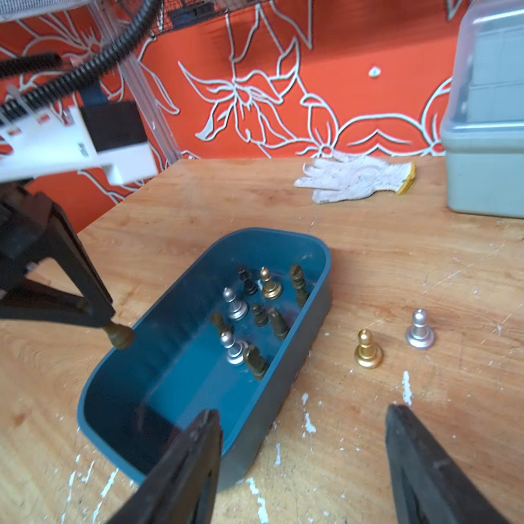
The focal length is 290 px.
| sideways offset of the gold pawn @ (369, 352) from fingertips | 0.06 m right. |
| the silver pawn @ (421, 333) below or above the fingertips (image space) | Above. |
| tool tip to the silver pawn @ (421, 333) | 0.21 m. |
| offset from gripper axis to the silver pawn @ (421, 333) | 0.11 m right and 0.09 m down. |
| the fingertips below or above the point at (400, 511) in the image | Above. |
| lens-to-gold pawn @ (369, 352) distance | 0.27 m. |
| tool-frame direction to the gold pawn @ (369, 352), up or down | Down. |
